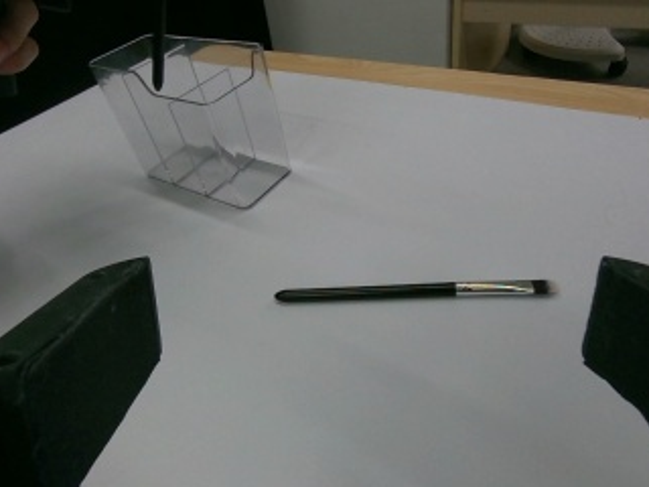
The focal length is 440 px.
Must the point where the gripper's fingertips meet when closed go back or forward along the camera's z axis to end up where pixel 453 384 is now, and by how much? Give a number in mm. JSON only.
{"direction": "forward", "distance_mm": 93}

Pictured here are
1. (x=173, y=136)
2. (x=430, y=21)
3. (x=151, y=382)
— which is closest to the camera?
(x=151, y=382)

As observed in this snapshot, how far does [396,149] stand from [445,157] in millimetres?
41

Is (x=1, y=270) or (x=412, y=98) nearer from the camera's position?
(x=1, y=270)

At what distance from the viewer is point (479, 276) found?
0.25 meters

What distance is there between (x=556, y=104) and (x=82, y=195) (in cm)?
43.8

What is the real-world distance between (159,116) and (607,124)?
1.101 ft

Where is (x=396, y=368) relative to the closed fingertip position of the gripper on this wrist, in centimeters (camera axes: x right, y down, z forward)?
(2.5, 5.5, 10.3)

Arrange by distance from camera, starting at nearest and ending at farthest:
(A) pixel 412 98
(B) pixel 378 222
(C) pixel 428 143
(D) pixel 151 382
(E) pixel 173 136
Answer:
(D) pixel 151 382
(B) pixel 378 222
(E) pixel 173 136
(C) pixel 428 143
(A) pixel 412 98

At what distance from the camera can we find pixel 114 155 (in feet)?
1.42

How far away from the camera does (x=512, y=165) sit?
1.045 feet

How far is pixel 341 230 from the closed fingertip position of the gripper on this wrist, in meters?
0.18

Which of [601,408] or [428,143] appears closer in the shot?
[601,408]

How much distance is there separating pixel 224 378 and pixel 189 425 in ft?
0.09

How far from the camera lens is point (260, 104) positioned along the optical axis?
304mm

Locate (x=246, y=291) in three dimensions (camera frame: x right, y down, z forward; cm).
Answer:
(-4.7, 2.9, 26.9)

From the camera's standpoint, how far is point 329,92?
45.5 cm

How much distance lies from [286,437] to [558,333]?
0.14 meters

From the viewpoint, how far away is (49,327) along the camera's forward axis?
6.4cm

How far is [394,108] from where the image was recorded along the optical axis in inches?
16.08

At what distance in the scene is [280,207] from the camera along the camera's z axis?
325 millimetres

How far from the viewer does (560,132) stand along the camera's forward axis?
0.34 metres

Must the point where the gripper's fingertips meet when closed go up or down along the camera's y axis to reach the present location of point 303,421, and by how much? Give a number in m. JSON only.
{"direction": "down", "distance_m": 0.076}

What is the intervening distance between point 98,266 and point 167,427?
0.481 ft

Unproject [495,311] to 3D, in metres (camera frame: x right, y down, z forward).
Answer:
(0.090, 0.036, 0.230)

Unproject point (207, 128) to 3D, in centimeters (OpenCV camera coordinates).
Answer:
(-7.5, -7.4, 28.4)

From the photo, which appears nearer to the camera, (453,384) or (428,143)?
(453,384)
